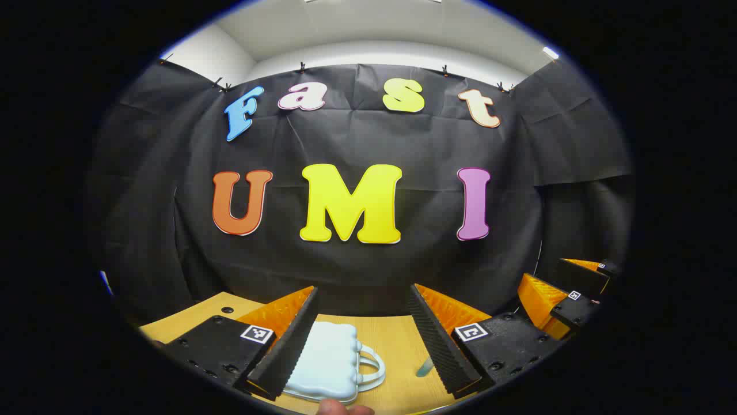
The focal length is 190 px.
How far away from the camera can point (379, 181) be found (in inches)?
23.66

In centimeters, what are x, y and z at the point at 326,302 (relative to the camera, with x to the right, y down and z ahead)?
(-15.0, 37.4, 57.9)

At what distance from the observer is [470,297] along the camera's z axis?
1.963 feet

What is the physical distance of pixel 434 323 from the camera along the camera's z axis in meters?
0.079

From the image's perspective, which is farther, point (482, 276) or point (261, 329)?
point (482, 276)

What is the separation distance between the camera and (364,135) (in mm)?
608

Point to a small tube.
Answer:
(425, 366)

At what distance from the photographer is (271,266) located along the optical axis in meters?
0.574

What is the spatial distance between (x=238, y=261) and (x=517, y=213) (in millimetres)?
1163

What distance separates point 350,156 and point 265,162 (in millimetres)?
323

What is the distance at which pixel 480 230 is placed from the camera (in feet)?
1.999

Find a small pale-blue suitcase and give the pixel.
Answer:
(329, 358)

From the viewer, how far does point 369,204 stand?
596 millimetres

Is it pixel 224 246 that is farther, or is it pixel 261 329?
pixel 224 246

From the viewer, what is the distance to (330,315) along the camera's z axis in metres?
0.580

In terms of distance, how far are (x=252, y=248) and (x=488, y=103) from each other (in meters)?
1.330

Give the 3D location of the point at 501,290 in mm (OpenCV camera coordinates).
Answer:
(593, 397, 583)

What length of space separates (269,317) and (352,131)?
65.9 centimetres
